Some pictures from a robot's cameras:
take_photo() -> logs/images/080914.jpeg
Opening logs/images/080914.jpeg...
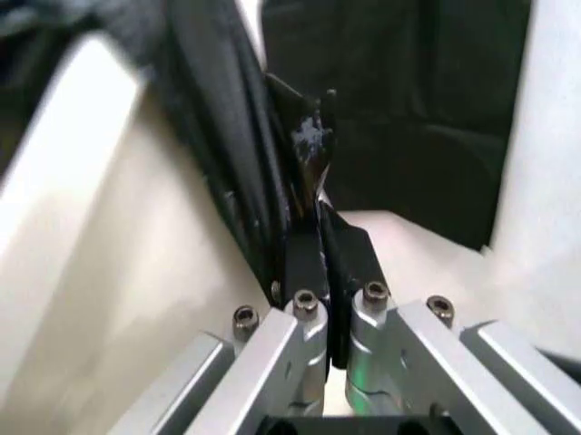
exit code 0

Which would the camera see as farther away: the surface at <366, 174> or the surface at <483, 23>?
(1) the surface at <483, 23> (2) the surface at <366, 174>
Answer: (2) the surface at <366, 174>
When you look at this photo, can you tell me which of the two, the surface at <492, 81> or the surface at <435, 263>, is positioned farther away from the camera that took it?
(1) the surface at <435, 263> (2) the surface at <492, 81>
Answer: (1) the surface at <435, 263>
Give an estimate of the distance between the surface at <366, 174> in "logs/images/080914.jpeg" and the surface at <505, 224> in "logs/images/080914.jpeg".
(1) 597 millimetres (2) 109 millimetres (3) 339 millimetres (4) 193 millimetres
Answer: (4) 193 millimetres
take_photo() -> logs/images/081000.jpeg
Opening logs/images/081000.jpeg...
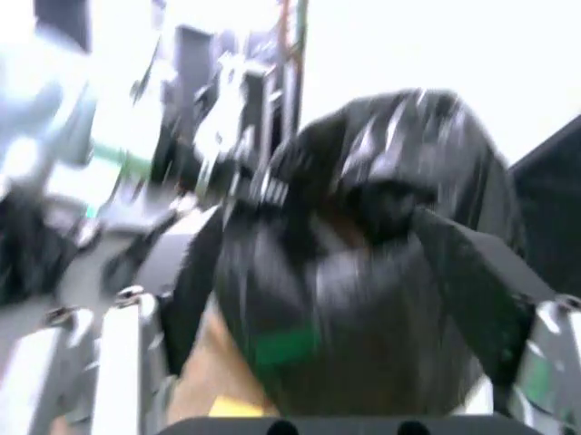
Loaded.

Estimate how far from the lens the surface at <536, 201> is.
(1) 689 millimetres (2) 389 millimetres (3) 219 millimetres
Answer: (2) 389 millimetres
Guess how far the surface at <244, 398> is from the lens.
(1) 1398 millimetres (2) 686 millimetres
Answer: (2) 686 millimetres
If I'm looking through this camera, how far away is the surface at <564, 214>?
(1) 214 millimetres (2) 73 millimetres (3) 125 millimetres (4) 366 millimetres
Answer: (4) 366 millimetres
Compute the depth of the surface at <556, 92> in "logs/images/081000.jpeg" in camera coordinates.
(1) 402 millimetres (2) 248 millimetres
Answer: (1) 402 millimetres
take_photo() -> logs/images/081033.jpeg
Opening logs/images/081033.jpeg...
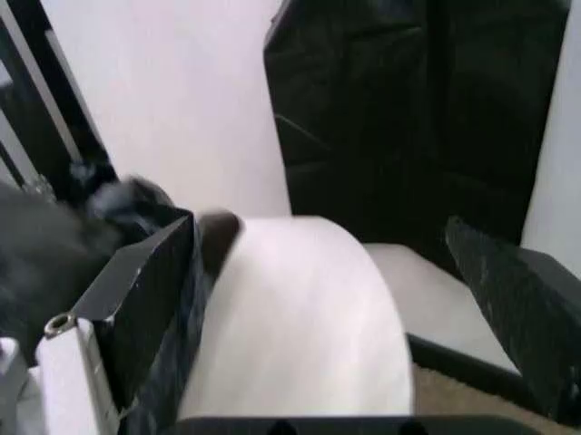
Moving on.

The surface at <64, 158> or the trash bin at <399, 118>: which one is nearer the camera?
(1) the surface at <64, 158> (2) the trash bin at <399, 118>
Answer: (2) the trash bin at <399, 118>
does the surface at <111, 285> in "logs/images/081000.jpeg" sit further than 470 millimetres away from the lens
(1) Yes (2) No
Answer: (1) Yes
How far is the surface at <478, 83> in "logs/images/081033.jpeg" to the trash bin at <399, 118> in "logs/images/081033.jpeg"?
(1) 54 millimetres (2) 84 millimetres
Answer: (2) 84 millimetres
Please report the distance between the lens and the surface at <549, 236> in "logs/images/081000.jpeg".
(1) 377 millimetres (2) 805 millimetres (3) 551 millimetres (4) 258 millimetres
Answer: (1) 377 millimetres
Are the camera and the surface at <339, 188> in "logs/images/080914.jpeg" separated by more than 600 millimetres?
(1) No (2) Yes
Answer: (1) No
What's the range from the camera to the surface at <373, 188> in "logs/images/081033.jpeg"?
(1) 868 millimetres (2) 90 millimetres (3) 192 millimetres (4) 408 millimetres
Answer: (4) 408 millimetres
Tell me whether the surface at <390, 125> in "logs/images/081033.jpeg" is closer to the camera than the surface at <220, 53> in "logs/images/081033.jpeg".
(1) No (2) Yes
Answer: (2) Yes
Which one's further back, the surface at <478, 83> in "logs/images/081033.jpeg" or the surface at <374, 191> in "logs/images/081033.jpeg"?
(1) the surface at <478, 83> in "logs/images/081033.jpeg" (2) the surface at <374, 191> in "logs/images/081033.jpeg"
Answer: (2) the surface at <374, 191> in "logs/images/081033.jpeg"
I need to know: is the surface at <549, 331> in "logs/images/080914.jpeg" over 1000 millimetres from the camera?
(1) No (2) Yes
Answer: (1) No
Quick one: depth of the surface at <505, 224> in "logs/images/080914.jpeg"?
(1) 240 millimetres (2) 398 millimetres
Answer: (2) 398 millimetres
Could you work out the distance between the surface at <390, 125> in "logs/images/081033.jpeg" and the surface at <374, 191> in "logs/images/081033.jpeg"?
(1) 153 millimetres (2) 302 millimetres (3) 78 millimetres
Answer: (3) 78 millimetres
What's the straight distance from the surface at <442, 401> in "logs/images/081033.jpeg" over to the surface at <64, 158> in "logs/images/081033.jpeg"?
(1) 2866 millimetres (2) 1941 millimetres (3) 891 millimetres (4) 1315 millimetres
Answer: (4) 1315 millimetres
